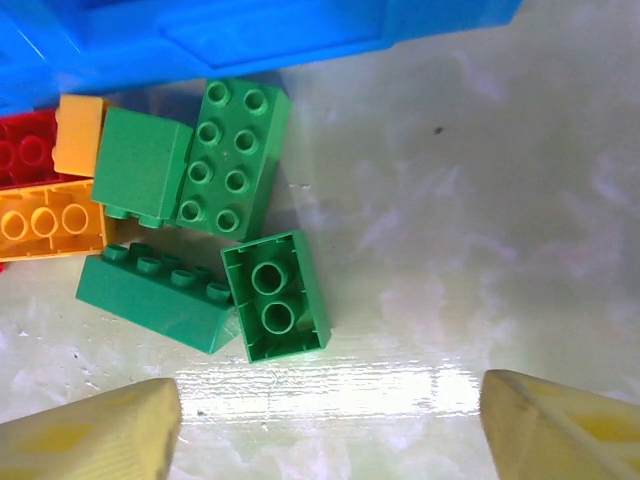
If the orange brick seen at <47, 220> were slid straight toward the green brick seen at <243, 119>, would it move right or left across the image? right
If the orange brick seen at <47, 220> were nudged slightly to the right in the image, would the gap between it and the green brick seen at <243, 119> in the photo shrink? yes
